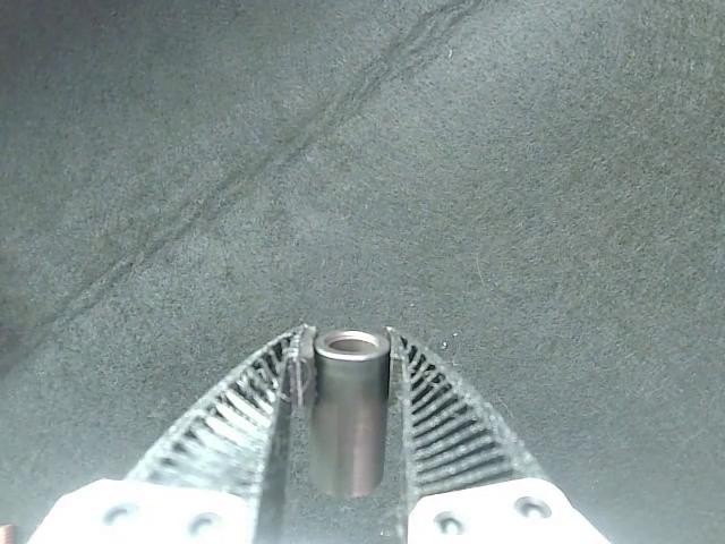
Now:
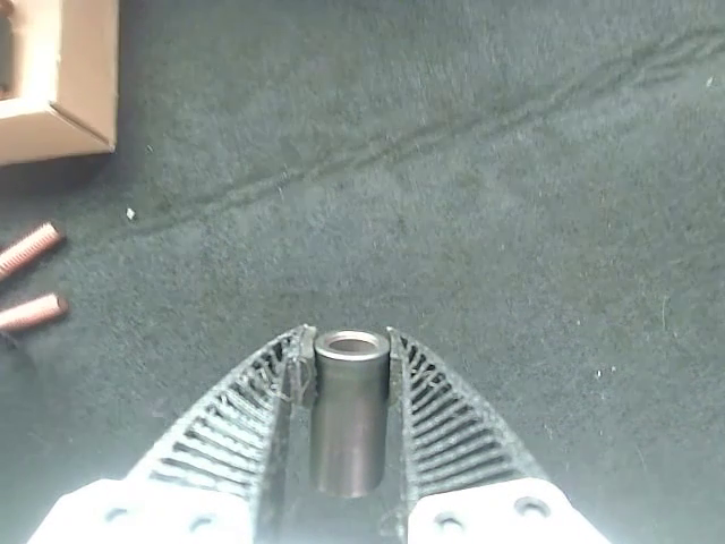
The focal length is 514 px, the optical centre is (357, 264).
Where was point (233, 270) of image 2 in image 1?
[92, 374]
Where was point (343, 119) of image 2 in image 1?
[152, 196]
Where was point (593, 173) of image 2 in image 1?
[380, 169]
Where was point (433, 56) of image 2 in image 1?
[214, 113]
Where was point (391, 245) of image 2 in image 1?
[228, 296]
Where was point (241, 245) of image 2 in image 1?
[92, 347]
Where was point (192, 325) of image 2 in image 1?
[68, 443]
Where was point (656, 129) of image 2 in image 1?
[420, 111]
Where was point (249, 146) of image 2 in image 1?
[75, 251]
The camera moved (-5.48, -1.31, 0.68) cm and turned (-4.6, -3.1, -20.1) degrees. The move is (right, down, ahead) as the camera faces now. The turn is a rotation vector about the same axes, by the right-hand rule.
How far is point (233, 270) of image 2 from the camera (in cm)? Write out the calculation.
In image 1: (92, 374)
Lens distortion: small
Corrected for the turn = (92, 374) rotated by (4.6, 3.1, 20.1) degrees = (114, 241)
Disparity in x = 114 − 233 = -119 px
Pixels from centre = 114 − 357 = -243 px
Depth = (focal length × move right − pixels from centre × move ahead) ÷ disparity = (514 × (-5.48) − (-243) × 0.68) ÷ (-119) = (-2816.72 − (-165.24)) ÷ (-119) = -2651.48 ÷ (-119) = 22.3 cm
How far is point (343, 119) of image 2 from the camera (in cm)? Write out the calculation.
In image 1: (152, 196)
Lens distortion: small
Corrected for the turn = (152, 196) rotated by (4.6, 3.1, 20.1) degrees = (222, 94)
Disparity in x = 222 − 343 = -121 px
Pixels from centre = 222 − 357 = -135 px
Depth = (focal length × move right − pixels from centre × move ahead) ÷ disparity = (514 × (-5.48) − (-135) × 0.68) ÷ (-121) = (-2816.72 − (-91.8)) ÷ (-121) = -2724.92 ÷ (-121) = 22.5 cm
